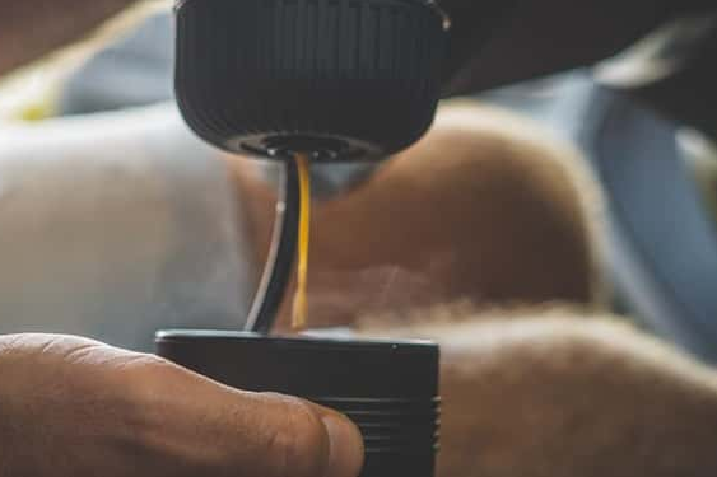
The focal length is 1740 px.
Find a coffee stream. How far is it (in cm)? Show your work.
Position in the image: (302, 244)
Edge pixels: (299, 330), (306, 155)
Span in the image = √((306 − 299)² + (330 − 155)²) = 175 px
Real span ≈ 5.0 cm
Distance from the camera = focal length × real span ÷ span in the image = 1740 × 5.0 ÷ 175 = 49.7 cm
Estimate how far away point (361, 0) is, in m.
0.44
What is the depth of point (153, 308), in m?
0.69
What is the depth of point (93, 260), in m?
0.71
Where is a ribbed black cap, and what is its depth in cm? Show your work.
Position in the image: (308, 70)
Edge pixels: (176, 65), (438, 75)
Span in the image = √((438 − 176)² + (75 − 65)²) = 262 px
Real span ≈ 6.7 cm
Distance from the camera = focal length × real span ÷ span in the image = 1740 × 6.7 ÷ 262 = 44.5 cm
